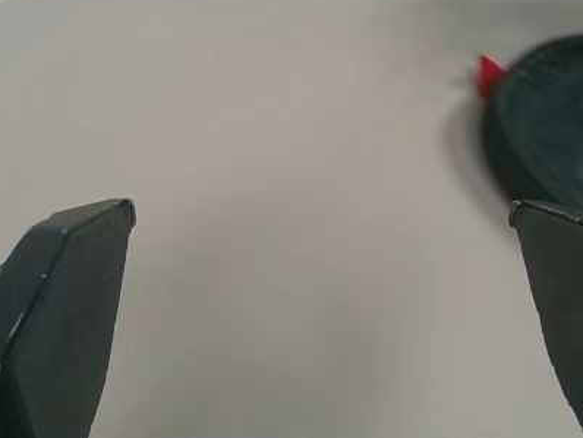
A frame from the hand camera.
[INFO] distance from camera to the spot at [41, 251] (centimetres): 7.3
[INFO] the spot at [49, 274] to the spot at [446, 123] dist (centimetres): 27.9
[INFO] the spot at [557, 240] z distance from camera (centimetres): 9.1
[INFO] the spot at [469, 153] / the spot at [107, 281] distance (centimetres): 24.7
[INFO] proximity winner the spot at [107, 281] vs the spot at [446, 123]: spot at [107, 281]
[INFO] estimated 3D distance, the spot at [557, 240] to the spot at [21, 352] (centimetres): 7.6
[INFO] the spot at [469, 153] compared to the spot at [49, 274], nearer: spot at [49, 274]
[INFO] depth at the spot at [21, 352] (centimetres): 6.2
